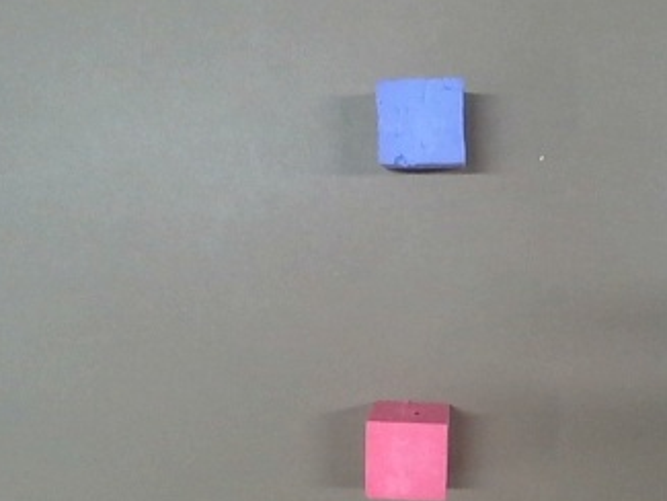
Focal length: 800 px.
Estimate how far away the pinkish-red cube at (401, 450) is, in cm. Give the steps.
Real size ≈ 6.2 cm
Edge pixels: (364, 449), (448, 453)
Size in pixels = √((448 − 364)² + (453 − 449)²) = 84 px
Distance from the camera = focal length × real size / size in pixels = 800 × 6.2 / 84 = 59.0 cm
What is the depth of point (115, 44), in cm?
61.0
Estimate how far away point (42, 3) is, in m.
0.607
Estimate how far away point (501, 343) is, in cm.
63.2
